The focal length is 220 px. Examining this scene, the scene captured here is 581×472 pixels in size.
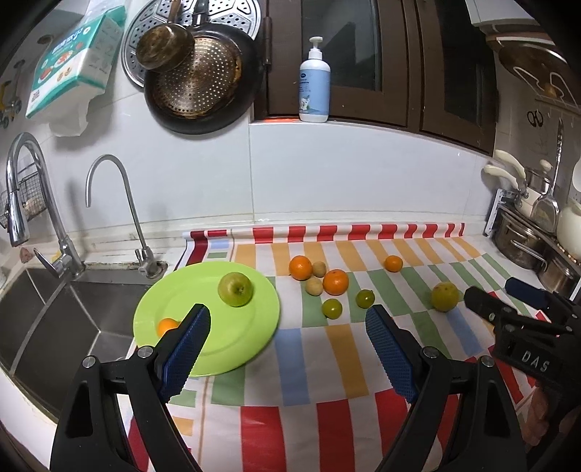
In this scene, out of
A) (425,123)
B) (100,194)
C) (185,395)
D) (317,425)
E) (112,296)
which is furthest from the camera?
(425,123)

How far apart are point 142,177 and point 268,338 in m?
0.416

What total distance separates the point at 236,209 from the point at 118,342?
1.145ft

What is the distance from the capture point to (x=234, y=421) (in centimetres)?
17.6

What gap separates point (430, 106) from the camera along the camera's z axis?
40.5 cm

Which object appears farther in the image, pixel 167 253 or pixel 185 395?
pixel 167 253

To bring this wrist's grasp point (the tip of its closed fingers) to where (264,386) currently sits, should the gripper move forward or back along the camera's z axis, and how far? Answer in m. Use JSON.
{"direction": "forward", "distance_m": 0.085}

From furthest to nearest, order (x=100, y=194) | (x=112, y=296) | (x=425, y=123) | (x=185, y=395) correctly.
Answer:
(x=425, y=123), (x=100, y=194), (x=112, y=296), (x=185, y=395)

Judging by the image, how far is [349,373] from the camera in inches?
8.95

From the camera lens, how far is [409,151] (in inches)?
16.20

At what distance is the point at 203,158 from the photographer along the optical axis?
1.294 ft

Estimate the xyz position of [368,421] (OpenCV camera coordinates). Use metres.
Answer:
(0.086, 0.186, 0.171)

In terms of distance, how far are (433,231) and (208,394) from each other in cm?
59.5

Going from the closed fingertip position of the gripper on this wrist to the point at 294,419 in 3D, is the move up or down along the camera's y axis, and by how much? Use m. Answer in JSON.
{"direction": "down", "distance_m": 0.145}

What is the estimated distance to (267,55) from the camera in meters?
0.332

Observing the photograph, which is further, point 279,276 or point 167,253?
point 167,253

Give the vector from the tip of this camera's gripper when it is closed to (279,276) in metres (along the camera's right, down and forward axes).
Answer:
(-0.015, 0.017, 0.258)

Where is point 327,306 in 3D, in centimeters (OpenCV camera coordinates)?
(5.5, 8.4, 29.8)

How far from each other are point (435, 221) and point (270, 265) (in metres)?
0.446

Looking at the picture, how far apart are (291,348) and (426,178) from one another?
479 mm

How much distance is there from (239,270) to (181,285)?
0.348 feet

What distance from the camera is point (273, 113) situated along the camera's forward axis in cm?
42.0

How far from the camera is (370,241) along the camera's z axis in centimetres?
48.8

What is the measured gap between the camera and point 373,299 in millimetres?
313

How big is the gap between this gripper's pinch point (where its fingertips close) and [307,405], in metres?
0.153

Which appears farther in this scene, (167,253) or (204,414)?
(167,253)

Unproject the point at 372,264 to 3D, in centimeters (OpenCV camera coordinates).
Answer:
(16.7, 3.5, 41.6)
